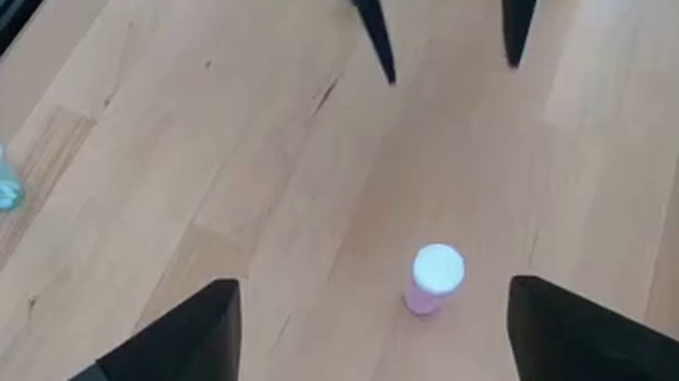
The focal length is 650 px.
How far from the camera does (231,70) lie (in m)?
0.46

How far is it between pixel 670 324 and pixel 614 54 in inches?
7.89

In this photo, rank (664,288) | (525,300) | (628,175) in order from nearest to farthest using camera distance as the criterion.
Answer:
(525,300)
(664,288)
(628,175)

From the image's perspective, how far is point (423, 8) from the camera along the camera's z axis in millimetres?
488

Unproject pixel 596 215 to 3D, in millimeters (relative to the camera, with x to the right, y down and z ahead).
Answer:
(168, 16, 420)

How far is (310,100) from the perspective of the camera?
452 millimetres

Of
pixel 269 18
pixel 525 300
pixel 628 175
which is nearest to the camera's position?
pixel 525 300

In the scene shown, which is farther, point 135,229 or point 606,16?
point 606,16

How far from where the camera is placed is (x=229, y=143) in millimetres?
435

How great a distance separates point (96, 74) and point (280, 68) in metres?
0.13

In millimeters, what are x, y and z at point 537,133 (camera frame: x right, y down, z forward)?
(136, -39, 444)

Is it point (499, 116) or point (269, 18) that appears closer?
point (499, 116)

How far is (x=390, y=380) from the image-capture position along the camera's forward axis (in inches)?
14.66

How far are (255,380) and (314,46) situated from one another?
24.1cm

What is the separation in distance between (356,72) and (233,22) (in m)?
0.10

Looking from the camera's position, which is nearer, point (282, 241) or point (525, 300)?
point (525, 300)

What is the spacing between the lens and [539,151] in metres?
0.44

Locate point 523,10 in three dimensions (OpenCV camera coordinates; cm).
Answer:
(8.8, -8.6, 30.8)

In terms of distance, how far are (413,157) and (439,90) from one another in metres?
0.06

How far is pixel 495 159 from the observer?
435mm

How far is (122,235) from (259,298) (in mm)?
99

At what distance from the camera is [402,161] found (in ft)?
1.42

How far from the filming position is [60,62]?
1.513ft
